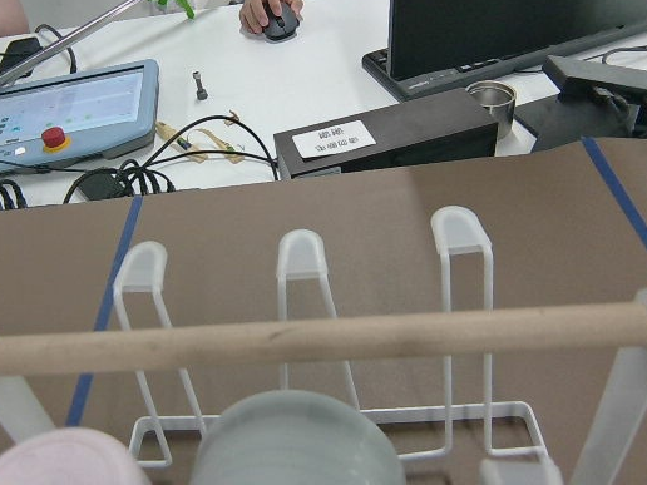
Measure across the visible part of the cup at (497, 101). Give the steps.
Physical span: about 6.1 cm
Opposite edges: (485, 82), (511, 123)
Span in pixels = sqrt((511 - 485)^2 + (123 - 82)^2) = 49 px
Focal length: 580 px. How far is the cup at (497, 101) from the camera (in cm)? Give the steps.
Distance = focal length * physical span / span in pixels = 580 * 6.1 / 49 = 72.2 cm
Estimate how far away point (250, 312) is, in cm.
41.6
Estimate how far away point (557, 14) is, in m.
0.562
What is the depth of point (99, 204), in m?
0.538
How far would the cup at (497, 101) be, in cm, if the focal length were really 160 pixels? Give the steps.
Distance = focal length * physical span / span in pixels = 160 * 6.1 / 49 = 19.9 cm
